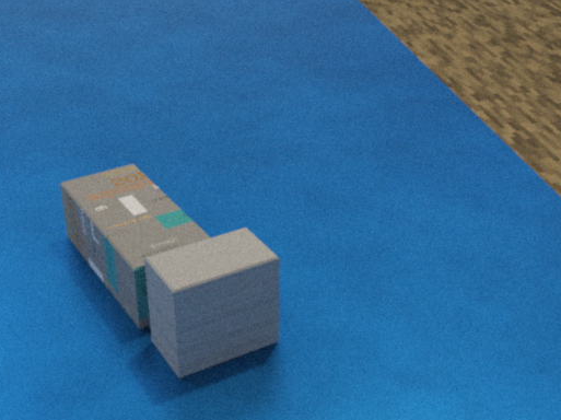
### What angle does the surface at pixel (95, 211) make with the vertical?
89 deg

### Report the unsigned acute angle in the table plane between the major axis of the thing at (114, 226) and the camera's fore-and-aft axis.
33 deg

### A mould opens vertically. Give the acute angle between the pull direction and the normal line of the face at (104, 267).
90 deg

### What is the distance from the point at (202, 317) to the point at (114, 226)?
7cm

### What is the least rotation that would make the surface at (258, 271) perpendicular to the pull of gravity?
89 deg

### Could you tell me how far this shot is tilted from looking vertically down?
60 deg

